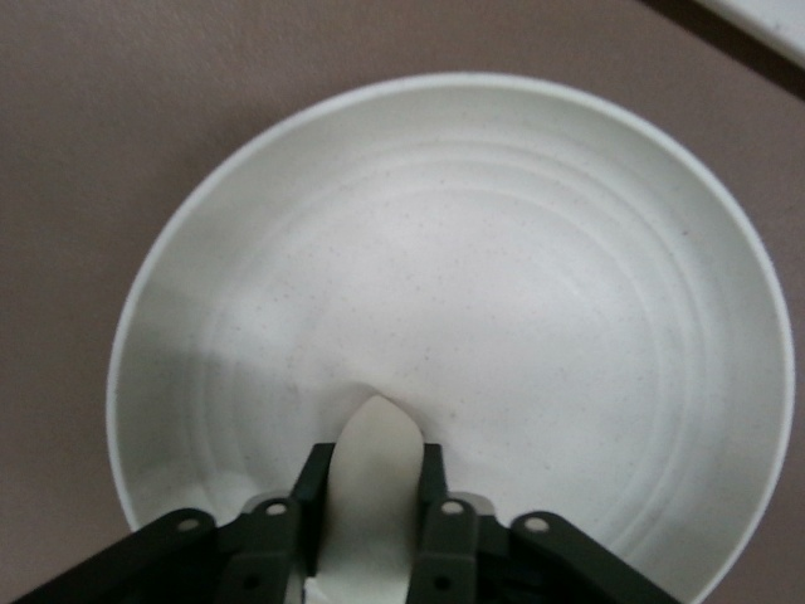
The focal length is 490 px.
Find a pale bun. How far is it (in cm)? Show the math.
Location: (370, 434)
Endpoints: (327, 496), (415, 513)
Size in pixels = sqrt((415 - 327)^2 + (513 - 496)^2) = 90 px
True size ≈ 2.4 cm
Depth = focal length * true size / size in pixels = 490 * 2.4 / 90 = 13.1 cm
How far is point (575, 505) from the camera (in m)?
0.166
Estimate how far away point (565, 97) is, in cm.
12.0
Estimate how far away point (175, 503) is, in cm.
14.6
